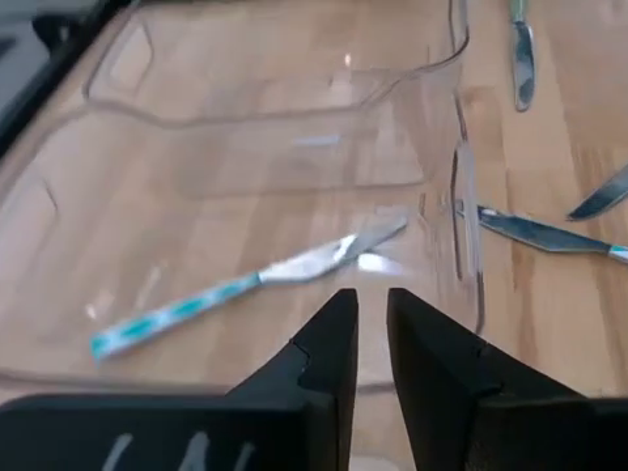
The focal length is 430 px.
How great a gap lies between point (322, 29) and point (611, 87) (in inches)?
11.78

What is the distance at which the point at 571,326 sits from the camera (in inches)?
9.14

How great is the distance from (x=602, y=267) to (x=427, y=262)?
0.344 ft

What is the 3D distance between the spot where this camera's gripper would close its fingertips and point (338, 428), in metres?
0.049

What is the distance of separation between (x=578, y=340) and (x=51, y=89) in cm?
60.3

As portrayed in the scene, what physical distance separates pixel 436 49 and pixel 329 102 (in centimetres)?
12.2

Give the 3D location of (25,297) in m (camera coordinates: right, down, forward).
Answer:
(-0.224, 0.048, 0.337)

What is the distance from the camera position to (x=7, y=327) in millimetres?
322

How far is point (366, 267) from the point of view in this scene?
0.936ft

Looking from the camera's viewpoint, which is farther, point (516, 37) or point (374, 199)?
point (516, 37)

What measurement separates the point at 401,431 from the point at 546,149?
0.231 meters

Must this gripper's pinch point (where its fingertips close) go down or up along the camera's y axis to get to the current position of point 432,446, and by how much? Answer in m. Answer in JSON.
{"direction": "down", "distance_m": 0.018}

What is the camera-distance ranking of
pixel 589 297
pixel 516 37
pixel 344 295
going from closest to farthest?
pixel 344 295, pixel 589 297, pixel 516 37

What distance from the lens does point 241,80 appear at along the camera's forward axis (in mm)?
457

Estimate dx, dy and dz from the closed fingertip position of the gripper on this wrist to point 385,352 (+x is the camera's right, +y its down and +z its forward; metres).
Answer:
(0.027, 0.049, 0.139)

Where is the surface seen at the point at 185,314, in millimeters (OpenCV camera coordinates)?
(-86, 53, 288)

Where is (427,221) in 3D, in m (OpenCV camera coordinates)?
(0.080, -0.010, 0.297)

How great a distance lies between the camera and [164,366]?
0.896 feet

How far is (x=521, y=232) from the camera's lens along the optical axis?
0.898ft

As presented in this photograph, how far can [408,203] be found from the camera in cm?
31.1

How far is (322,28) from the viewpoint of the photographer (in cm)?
48.5

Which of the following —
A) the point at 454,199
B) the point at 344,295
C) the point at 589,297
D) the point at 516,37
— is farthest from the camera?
the point at 516,37

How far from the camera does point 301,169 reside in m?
0.357

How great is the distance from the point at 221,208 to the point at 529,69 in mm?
293

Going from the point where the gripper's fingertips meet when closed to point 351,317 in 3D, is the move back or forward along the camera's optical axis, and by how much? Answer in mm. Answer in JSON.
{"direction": "back", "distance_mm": 22}

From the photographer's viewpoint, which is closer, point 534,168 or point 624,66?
point 534,168
